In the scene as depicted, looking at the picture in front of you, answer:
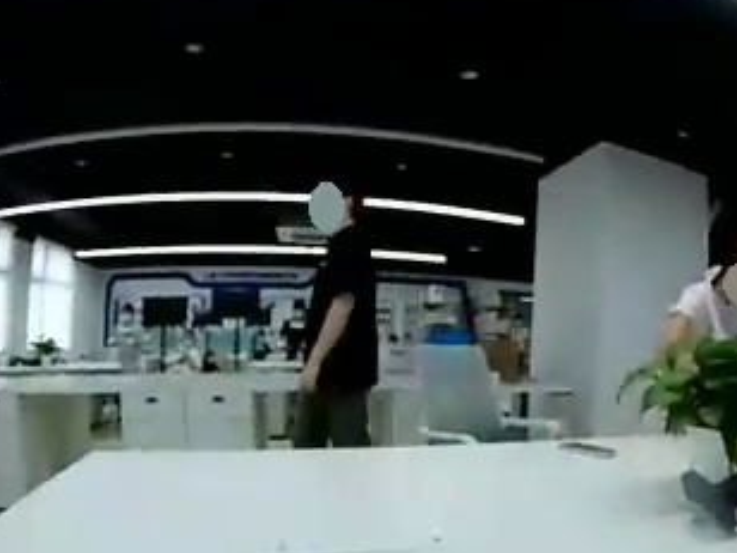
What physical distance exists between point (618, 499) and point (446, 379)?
1.318 m

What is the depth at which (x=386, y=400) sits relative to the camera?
2.809 metres

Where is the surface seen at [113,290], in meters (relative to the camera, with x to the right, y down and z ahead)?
(-2.829, 0.002, 5.076)

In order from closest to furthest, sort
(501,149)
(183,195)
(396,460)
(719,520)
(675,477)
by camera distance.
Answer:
(719,520) < (675,477) < (396,460) < (501,149) < (183,195)

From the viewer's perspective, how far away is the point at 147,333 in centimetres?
491.2

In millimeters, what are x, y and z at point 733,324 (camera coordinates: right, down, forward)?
(1094, 103, 1243)

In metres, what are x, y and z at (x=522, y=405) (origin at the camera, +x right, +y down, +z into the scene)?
(0.959, 0.805, 2.980)

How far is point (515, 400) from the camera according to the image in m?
3.012

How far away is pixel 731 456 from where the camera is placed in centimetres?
59.5

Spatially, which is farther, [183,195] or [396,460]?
[183,195]

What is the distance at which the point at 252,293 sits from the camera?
516.1 cm

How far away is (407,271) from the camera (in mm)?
4889

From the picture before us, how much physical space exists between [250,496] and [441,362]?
1.413 meters

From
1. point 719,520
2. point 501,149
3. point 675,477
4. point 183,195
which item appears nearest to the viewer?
point 719,520

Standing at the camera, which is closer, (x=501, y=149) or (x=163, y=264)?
(x=501, y=149)

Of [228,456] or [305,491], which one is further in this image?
[228,456]

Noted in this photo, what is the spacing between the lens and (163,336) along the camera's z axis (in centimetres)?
493.9

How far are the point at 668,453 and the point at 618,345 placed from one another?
1899mm

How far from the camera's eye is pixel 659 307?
2782mm

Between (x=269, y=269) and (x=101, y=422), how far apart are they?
2.433 metres

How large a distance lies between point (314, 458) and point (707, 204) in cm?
322.5

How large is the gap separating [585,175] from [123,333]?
4.498m

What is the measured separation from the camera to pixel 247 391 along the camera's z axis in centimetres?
258.8
